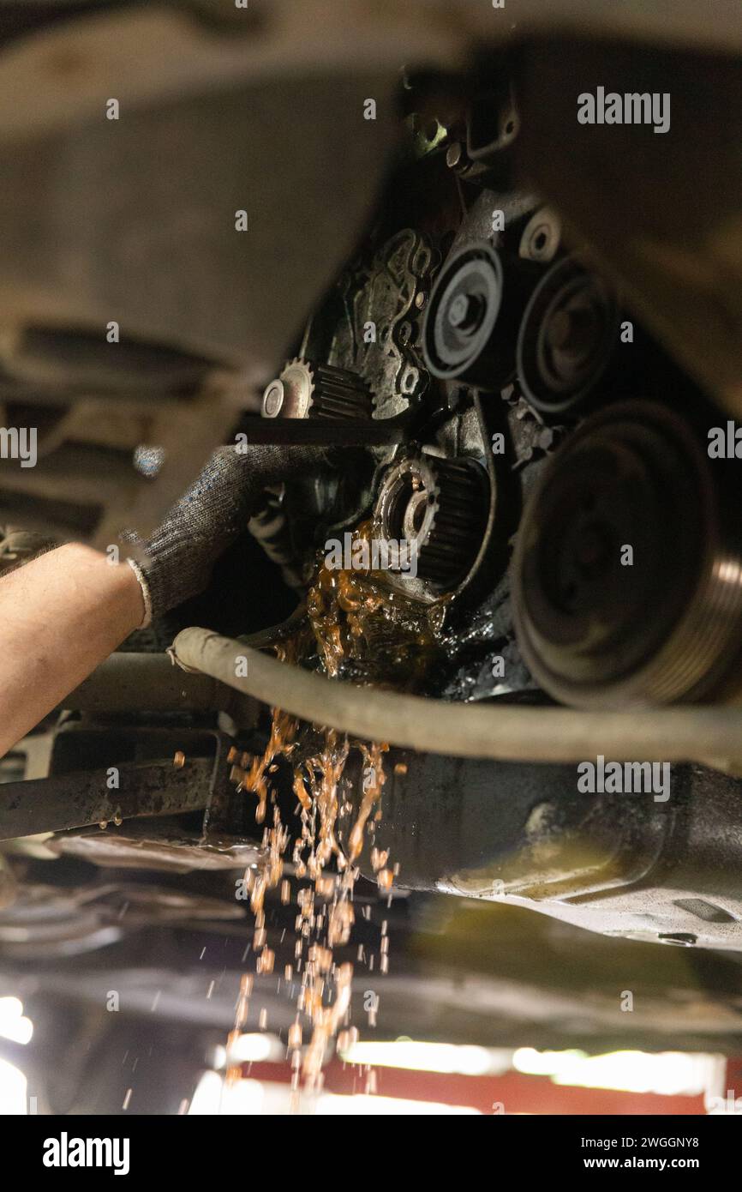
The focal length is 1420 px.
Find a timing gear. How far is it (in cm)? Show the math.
Location: (317, 394)
Edges: (265, 393), (372, 394)
Span in the image = √((372 − 265)² + (394 − 393)²) = 107 px
Actual span ≈ 6.3 cm
Distance from the camera = focal length × actual span ÷ span in the image = 1420 × 6.3 ÷ 107 = 83.6 cm
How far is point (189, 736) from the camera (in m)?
0.98
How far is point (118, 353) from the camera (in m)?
0.52
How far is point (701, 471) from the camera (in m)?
0.61
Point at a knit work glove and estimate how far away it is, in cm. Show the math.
Location: (210, 520)
Edges: (143, 627), (281, 448)
Span in the image = √((281 − 143)² + (627 − 448)²) = 226 px
Actual span ≈ 13.3 cm
Distance from the camera = focal length × actual span ÷ span in the image = 1420 × 13.3 ÷ 226 = 83.6 cm
